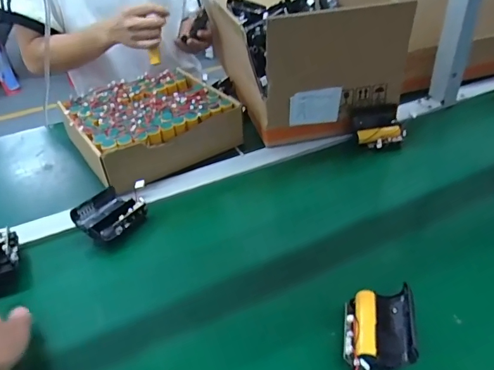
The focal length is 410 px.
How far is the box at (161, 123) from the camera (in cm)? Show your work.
Edge pixels: (82, 157), (238, 103)
Real size ≈ 27.8 cm
Size in the image = √((238 − 82)² + (157 − 103)²) = 165 px
Depth = focal length × real size / size in the image = 410 × 27.8 / 165 = 69.1 cm
